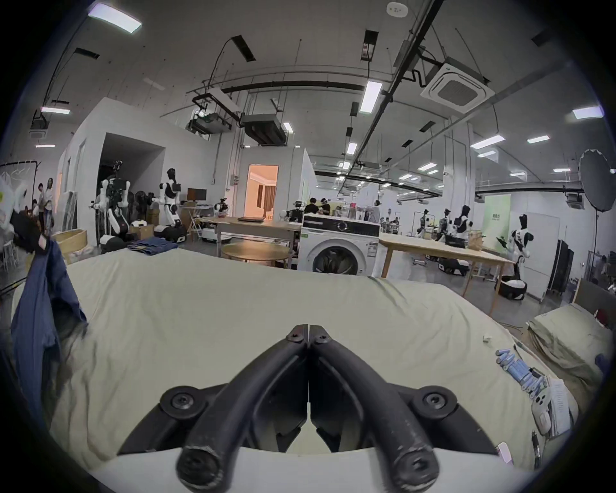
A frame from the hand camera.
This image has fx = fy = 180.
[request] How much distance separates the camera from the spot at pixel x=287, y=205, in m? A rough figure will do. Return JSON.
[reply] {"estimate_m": 6.2}
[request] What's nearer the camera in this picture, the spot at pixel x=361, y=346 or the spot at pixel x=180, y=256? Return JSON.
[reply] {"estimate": "spot at pixel x=361, y=346"}
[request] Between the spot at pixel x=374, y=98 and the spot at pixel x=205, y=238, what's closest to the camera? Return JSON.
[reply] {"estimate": "spot at pixel x=374, y=98"}
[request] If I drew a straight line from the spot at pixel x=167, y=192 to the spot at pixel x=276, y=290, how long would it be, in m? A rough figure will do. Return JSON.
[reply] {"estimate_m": 3.6}
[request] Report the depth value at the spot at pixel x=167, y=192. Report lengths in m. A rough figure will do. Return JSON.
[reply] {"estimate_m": 2.8}
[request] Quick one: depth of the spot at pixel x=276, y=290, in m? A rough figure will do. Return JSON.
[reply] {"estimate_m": 0.7}
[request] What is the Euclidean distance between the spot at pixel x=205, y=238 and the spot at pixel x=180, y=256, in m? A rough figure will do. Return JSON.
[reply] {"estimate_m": 3.3}
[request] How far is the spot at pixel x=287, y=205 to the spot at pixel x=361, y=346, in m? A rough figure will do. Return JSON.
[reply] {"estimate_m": 6.1}
